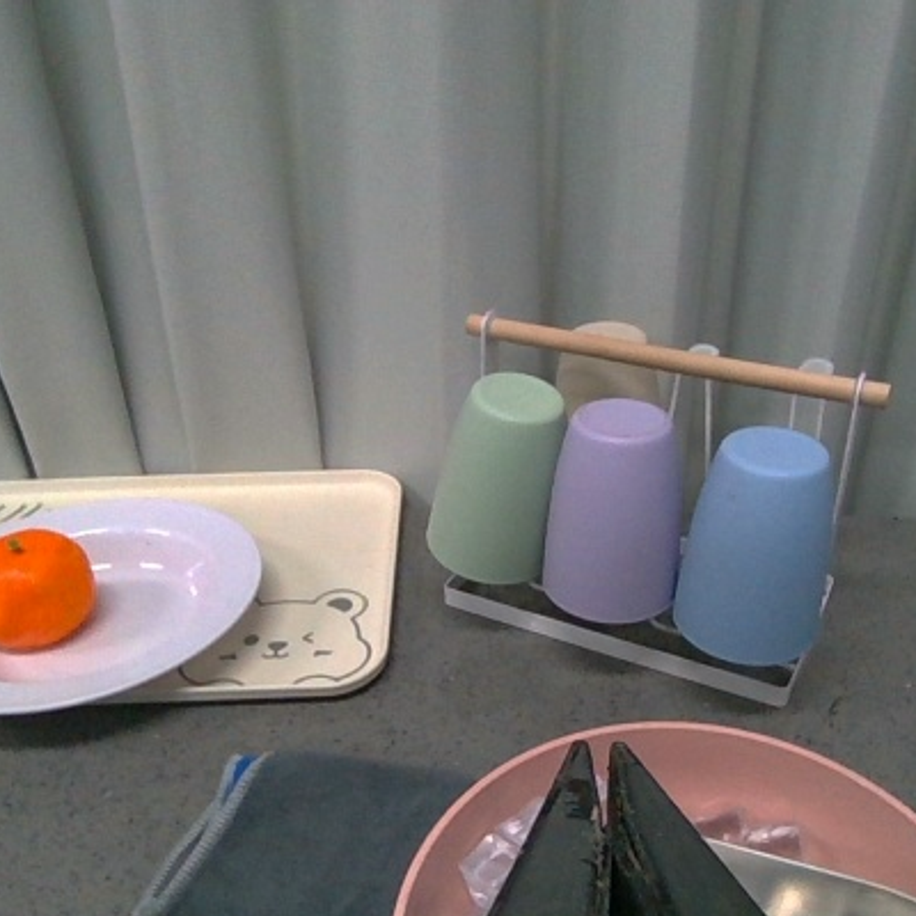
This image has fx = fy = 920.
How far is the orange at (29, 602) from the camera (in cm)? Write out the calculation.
True size ≈ 7.0 cm
Opposite edges: (13, 535), (41, 646)
Apparent size = sqrt((41 - 13)^2 + (646 - 535)^2) = 114 px
Distance = focal length * true size / apparent size = 920 * 7.0 / 114 = 56.5 cm
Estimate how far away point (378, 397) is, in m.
0.702
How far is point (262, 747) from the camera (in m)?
0.504
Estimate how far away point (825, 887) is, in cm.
30.8
